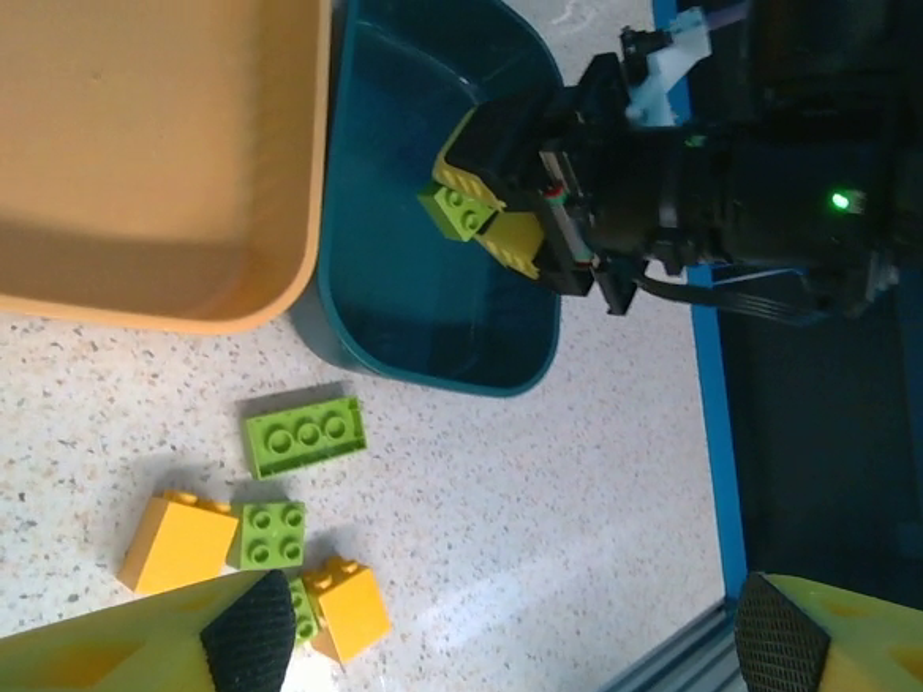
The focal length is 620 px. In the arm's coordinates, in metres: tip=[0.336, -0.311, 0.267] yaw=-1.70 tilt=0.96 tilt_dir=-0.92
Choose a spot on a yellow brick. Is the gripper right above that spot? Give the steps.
Yellow brick: at (184, 536)
Going straight down, the gripper lands at: (109, 510)
Gap right in the picture ≈ 0.022 m
Gap up in the picture ≈ -0.010 m
Picture right, in the arm's axes = (cos(yaw), sin(yaw)) = (cos(-1.70), sin(-1.70)) = (-0.129, -0.992)
Picture up, in the arm's axes = (-sin(yaw), cos(yaw)) = (0.992, -0.129)
Move = gap right × picture right + gap up × picture up = 0.022 × (-0.129, -0.992) + (-0.010) × (0.992, -0.129) = (-0.013, -0.021) m
Goal = tip + move = (0.336, -0.311) + (-0.013, -0.021) = (0.323, -0.332) m
Distance to move = √((-0.013)² + (-0.021)²) = 0.025 m
Lined up (within 0.02 m)? 0.025 ≥ 0.02, so no
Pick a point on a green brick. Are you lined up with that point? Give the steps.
Green brick: at (286, 441)
Going straight down, the gripper lands at: (109, 510)
Gap right in the picture ≈ 0.075 m
Gap up in the picture ≈ 0.033 m
Picture right, in the arm's axes = (cos(yaw), sin(yaw)) = (cos(-1.70), sin(-1.70)) = (-0.129, -0.992)
Picture up, in the arm's axes = (-sin(yaw), cos(yaw)) = (0.992, -0.129)
Move = gap right × picture right + gap up × picture up = 0.075 × (-0.129, -0.992) + 0.033 × (0.992, -0.129) = (0.023, -0.079) m
Goal = tip + move = (0.336, -0.311) + (0.023, -0.079) = (0.359, -0.390) m
Distance to move = √(0.023² + (-0.079)²) = 0.082 m
Lined up (within 0.02 m)? 0.082 ≥ 0.02, so no
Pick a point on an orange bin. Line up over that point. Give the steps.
Orange bin: at (163, 125)
Going straight down, the gripper lands at: (109, 510)
Gap right in the picture ≈ 0.005 m
Gap up in the picture ≈ 0.183 m
Picture right, in the arm's axes = (cos(yaw), sin(yaw)) = (cos(-1.70), sin(-1.70)) = (-0.129, -0.992)
Picture up, in the arm's axes = (-sin(yaw), cos(yaw)) = (0.992, -0.129)
Move = gap right × picture right + gap up × picture up = 0.005 × (-0.129, -0.992) + 0.183 × (0.992, -0.129) = (0.181, -0.029) m
Goal = tip + move = (0.336, -0.311) + (0.181, -0.029) = (0.517, -0.340) m
Distance to move = √(0.181² + (-0.029)²) = 0.183 m
Lined up before the move (within 0.02 m)? 0.183 ≥ 0.02, so no
